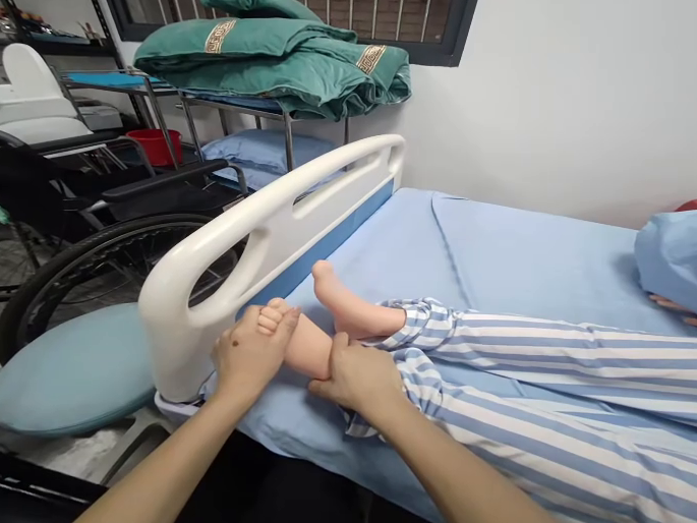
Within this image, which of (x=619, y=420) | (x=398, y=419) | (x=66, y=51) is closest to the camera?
(x=398, y=419)

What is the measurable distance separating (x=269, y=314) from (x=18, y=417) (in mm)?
454

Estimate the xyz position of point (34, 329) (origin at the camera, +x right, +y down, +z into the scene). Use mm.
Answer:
(-615, 167, 699)

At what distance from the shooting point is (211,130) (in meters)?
1.745

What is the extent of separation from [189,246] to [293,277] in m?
0.232

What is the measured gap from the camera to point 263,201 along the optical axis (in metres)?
0.415

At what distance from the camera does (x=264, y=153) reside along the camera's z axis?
130.5 cm

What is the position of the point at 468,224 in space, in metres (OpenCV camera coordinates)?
(0.327, -0.135, 0.830)

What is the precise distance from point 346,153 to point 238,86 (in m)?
0.724

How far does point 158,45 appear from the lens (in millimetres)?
944

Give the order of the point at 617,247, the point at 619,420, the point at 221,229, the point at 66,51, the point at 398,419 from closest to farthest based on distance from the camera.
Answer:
the point at 398,419 → the point at 221,229 → the point at 619,420 → the point at 617,247 → the point at 66,51

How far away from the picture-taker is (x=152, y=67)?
3.477 feet

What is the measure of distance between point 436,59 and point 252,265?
4.018 feet

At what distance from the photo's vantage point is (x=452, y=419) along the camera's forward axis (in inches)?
14.79

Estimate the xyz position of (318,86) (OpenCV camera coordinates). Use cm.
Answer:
(-8.7, -64.4, 79.2)

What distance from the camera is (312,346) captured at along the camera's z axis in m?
0.432

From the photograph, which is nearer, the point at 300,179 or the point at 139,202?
the point at 300,179

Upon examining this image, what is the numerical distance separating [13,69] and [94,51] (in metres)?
0.760

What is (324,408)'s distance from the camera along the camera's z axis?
46.2 cm

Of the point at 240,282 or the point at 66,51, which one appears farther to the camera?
the point at 66,51

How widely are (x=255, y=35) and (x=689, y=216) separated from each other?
4.037 feet

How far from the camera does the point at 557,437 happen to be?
353mm

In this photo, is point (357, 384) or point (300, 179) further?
point (300, 179)
